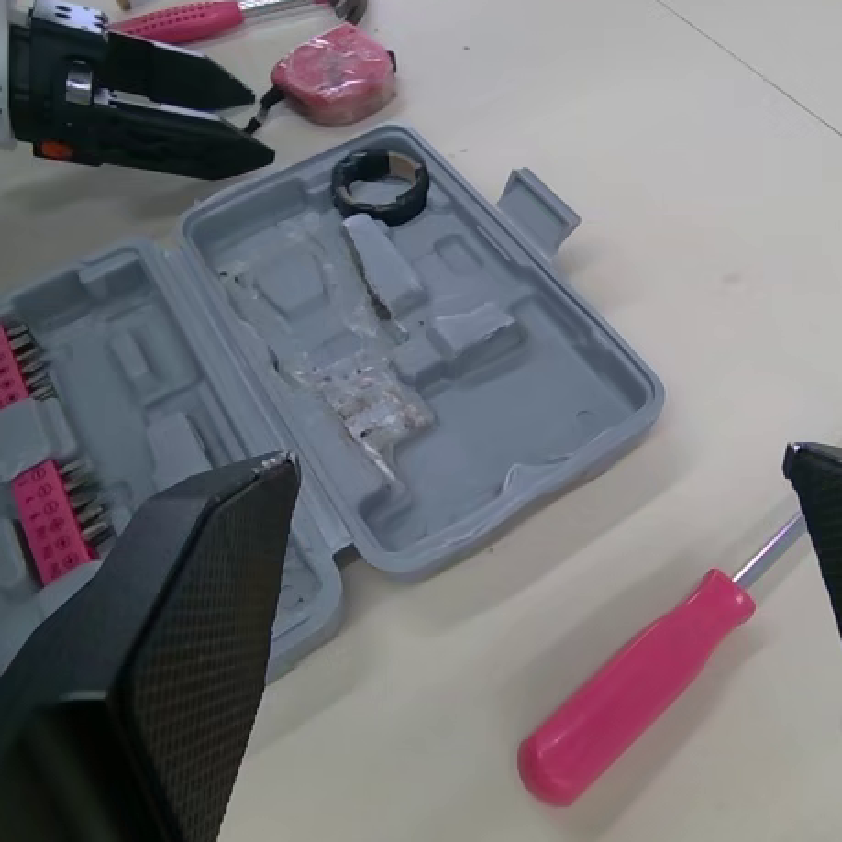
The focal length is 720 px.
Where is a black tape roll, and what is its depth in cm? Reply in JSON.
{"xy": [373, 164], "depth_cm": 33.6}
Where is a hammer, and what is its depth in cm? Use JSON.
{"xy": [199, 21], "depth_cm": 41.6}
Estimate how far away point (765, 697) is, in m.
0.214
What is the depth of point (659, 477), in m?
0.254
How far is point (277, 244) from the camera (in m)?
0.322
